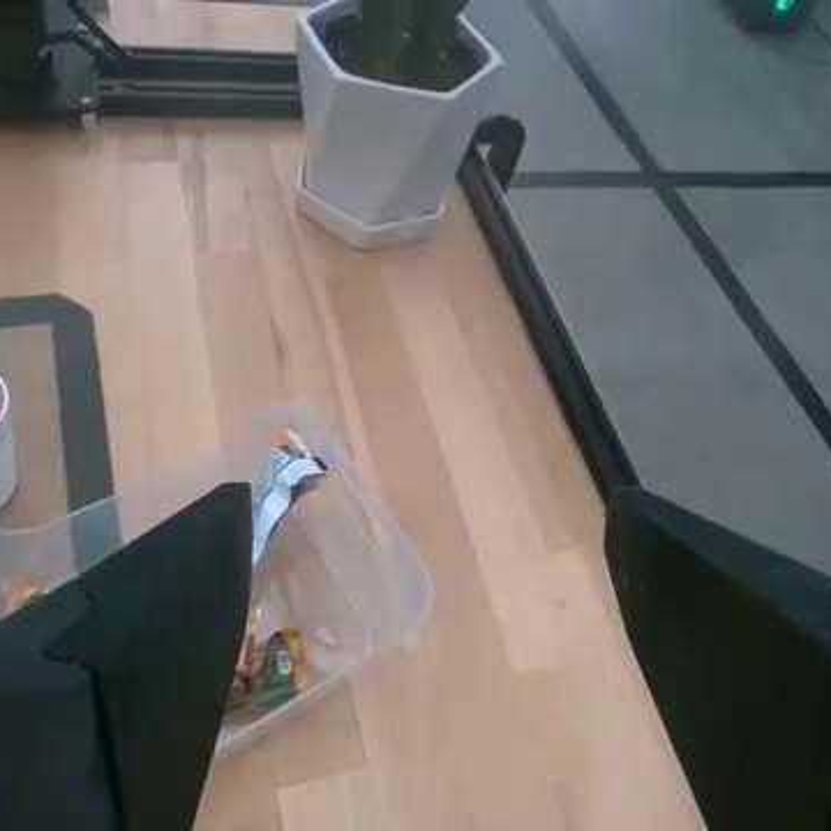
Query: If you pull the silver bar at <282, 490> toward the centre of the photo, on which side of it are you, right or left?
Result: right
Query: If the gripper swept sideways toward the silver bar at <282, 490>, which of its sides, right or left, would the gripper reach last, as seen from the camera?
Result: left
